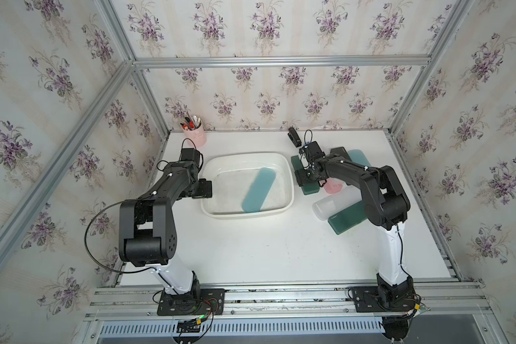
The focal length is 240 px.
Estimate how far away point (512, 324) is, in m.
0.675
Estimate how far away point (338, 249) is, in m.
0.860
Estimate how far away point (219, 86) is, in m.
1.073
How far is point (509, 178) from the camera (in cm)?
69.1
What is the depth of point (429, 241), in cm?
89.5
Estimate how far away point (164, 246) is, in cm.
46.7
